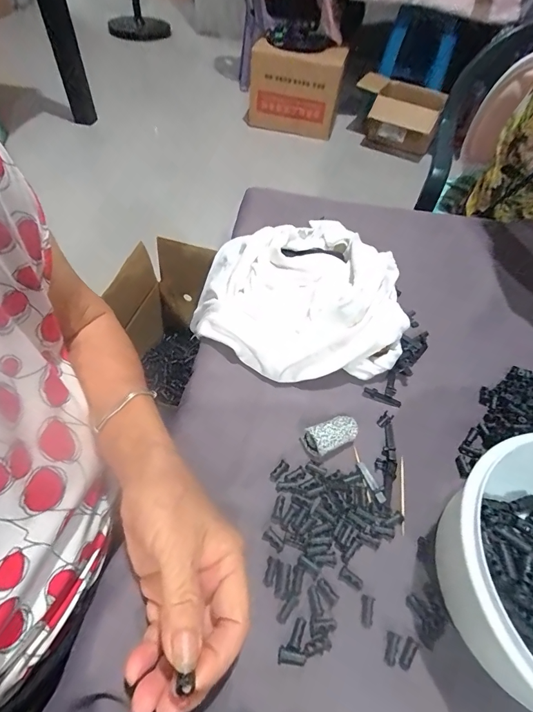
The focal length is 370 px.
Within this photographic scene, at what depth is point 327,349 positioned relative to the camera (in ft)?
1.113

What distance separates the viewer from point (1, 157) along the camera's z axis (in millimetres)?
218

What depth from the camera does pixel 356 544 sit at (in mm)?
262

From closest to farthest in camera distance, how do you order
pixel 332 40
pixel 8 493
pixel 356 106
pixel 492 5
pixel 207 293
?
pixel 8 493 → pixel 207 293 → pixel 492 5 → pixel 332 40 → pixel 356 106

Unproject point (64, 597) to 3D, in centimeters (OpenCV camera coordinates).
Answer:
(-15.0, 17.9, 26.7)

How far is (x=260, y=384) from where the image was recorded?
13.58 inches

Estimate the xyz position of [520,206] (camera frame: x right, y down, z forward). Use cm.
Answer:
(35.6, -20.8, 52.0)

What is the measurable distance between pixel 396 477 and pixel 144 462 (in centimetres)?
19.6

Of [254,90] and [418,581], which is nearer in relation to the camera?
[418,581]

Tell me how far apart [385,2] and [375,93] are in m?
0.302

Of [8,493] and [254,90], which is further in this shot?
[254,90]

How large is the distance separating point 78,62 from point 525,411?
1.972 m

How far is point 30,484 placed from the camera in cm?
22.7

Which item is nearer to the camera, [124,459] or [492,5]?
[124,459]

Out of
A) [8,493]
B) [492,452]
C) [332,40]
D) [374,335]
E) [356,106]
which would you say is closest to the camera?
[8,493]

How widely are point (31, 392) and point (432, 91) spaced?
1.947 metres

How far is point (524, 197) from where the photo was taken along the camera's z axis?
0.511 metres

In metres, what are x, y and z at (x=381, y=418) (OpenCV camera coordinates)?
(0.103, 0.056, 0.328)

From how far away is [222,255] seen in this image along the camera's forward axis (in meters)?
0.438

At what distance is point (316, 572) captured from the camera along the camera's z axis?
0.250 metres

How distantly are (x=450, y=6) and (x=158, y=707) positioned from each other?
6.506 feet

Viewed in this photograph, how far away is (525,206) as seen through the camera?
515mm

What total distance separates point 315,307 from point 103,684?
313mm
